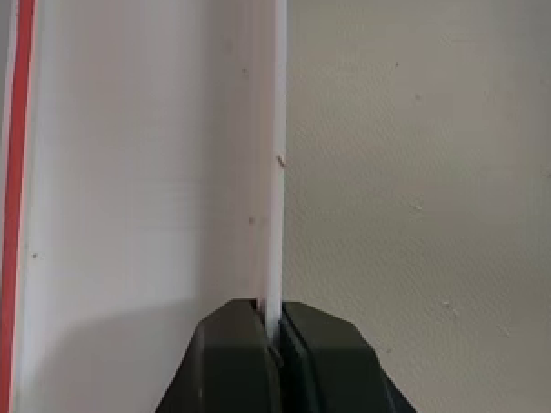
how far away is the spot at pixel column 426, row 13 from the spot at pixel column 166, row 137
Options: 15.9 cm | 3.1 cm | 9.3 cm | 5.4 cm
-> 5.4 cm
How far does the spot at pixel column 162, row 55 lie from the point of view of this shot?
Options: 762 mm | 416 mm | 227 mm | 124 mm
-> 124 mm
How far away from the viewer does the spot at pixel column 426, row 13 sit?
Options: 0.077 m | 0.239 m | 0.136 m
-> 0.136 m
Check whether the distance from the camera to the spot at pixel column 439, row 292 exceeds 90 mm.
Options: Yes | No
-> Yes
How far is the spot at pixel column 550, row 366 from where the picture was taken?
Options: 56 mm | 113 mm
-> 113 mm
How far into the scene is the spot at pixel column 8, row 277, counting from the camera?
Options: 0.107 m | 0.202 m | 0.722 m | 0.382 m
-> 0.107 m
